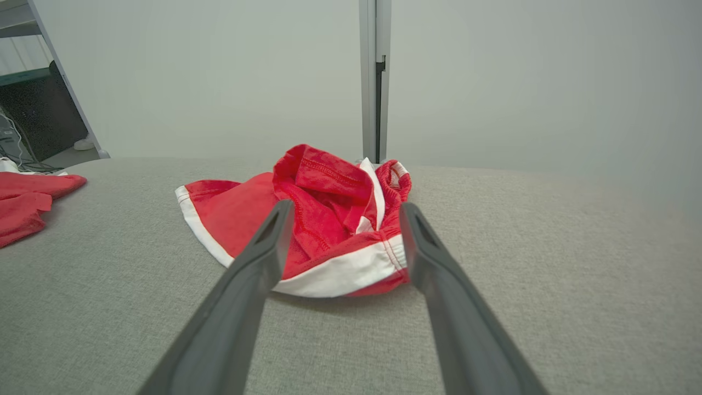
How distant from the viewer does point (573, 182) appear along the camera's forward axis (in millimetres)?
360

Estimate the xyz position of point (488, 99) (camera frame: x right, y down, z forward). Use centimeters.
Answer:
(31.1, -21.5, 59.2)

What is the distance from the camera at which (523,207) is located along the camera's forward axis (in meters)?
0.307

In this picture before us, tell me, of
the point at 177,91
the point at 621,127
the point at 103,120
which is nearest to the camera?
the point at 621,127

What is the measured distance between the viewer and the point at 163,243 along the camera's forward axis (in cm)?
27.0

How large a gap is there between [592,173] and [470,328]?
2.596ft

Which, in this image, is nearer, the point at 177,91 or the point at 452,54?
the point at 452,54

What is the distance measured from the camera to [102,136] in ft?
2.957

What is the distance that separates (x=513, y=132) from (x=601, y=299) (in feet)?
1.676

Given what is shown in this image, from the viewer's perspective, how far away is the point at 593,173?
0.619m

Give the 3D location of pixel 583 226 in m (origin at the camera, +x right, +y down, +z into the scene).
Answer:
(0.247, 0.033, 0.274)

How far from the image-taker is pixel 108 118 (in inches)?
33.66

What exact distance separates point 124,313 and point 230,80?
0.649 m

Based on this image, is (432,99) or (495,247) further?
(432,99)

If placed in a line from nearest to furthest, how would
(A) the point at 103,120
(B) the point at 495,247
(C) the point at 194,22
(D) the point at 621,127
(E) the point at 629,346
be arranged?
(E) the point at 629,346
(B) the point at 495,247
(D) the point at 621,127
(C) the point at 194,22
(A) the point at 103,120

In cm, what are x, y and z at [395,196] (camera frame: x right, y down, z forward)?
(4.6, 0.2, 26.5)

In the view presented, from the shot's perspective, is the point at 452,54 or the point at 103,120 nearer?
the point at 452,54

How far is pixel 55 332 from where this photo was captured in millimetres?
194

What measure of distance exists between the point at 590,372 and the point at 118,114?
1.187 m

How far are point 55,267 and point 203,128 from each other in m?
0.626

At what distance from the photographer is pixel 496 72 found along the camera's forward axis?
0.563m

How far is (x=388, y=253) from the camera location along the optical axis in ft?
0.568

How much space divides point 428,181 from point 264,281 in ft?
1.062
